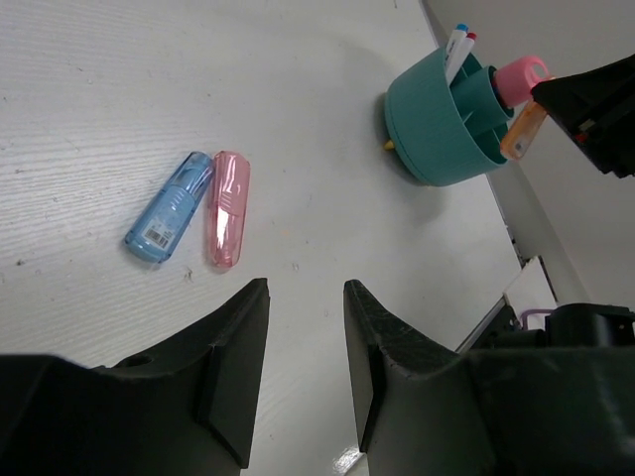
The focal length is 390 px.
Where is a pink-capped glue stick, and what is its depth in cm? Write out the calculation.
Location: (232, 171)
Edges: (209, 207), (245, 211)
Size in the image = sqrt((245 - 209)^2 + (211 - 207)^2) = 36 px
Actual size ≈ 2.5 cm
Depth = focal length * actual size / size in the image = 390 * 2.5 / 36 = 27.1 cm
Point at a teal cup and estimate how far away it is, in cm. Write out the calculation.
Location: (433, 141)
Edges: (400, 76), (478, 174)
Size in the image = sqrt((478 - 400)^2 + (174 - 76)^2) = 125 px
Actual size ≈ 13.9 cm
Depth = focal length * actual size / size in the image = 390 * 13.9 / 125 = 43.4 cm
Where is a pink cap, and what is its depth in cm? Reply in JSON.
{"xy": [514, 79], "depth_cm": 38.5}
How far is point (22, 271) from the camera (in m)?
0.189
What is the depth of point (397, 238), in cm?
41.9
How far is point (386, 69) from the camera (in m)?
0.503
